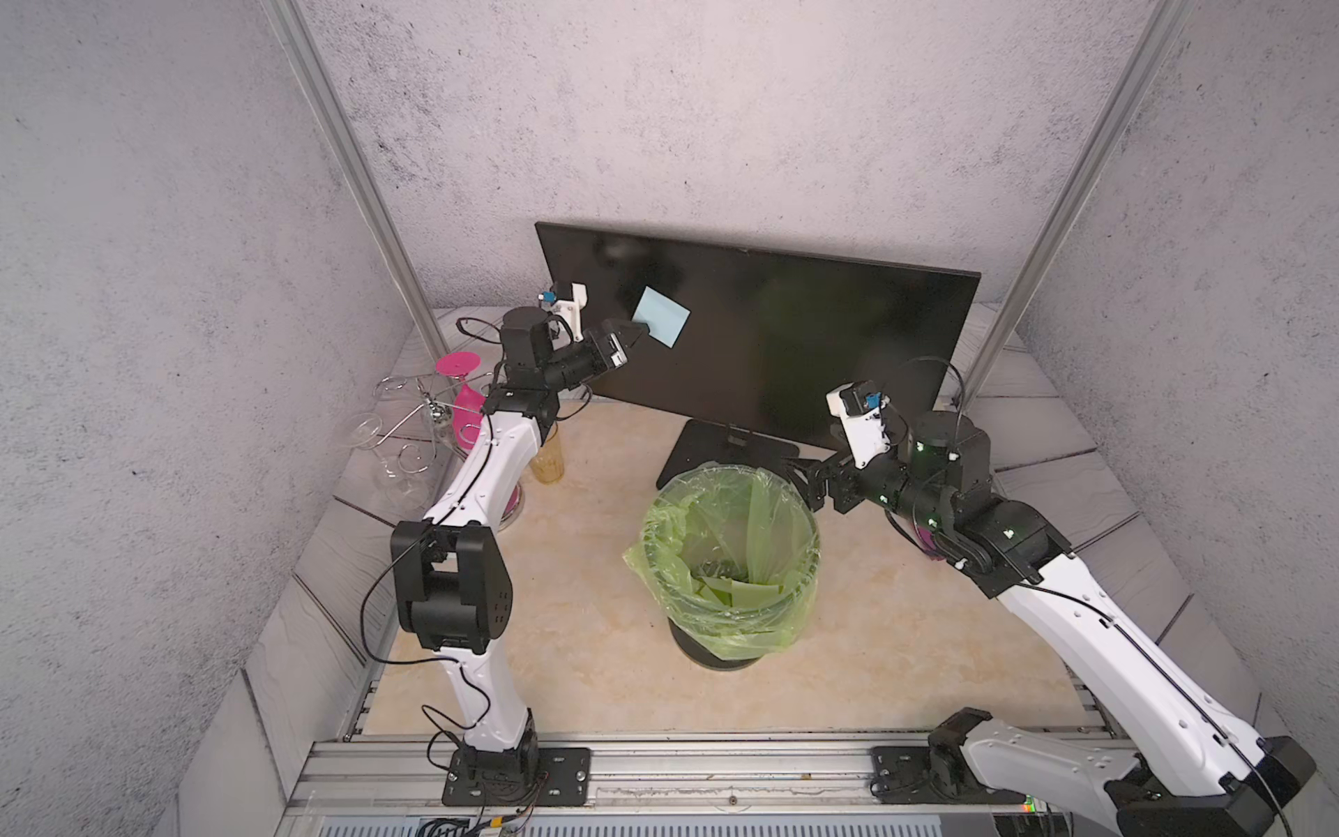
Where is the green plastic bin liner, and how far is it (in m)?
(729, 555), 0.876 m
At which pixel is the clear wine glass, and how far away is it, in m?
(361, 432), 0.808 m
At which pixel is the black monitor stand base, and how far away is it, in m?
(700, 442), 1.140 m
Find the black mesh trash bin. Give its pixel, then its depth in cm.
(684, 650), 85.8 cm
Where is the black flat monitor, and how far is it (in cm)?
(747, 346), 108.5 cm
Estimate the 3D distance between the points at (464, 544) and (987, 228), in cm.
100.6
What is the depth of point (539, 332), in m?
0.662
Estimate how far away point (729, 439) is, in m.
1.121
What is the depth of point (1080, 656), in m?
0.438
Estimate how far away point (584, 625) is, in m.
0.898
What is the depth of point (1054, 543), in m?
0.471
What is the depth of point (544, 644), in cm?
87.4
